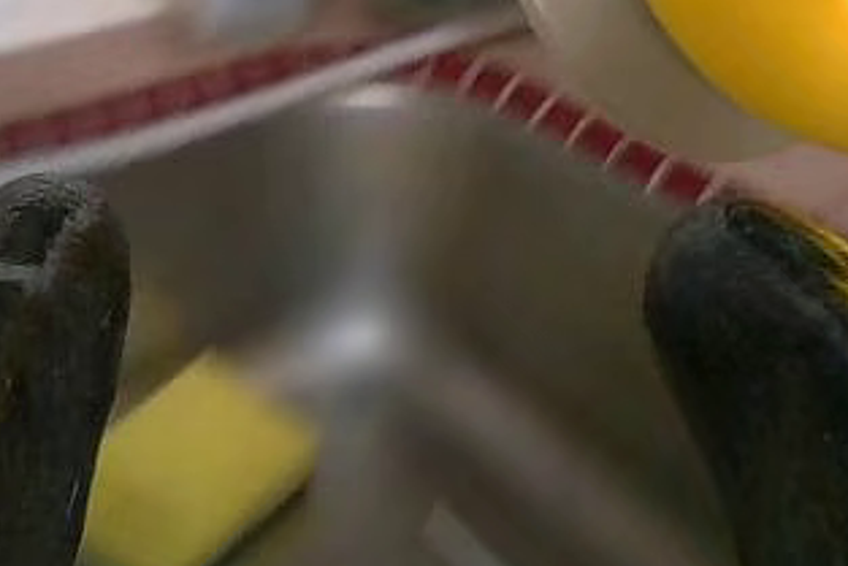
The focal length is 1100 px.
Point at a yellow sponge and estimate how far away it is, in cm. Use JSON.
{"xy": [209, 453], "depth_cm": 43.6}
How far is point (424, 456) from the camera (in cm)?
46.5
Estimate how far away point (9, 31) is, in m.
0.462
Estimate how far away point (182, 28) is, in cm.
46.5
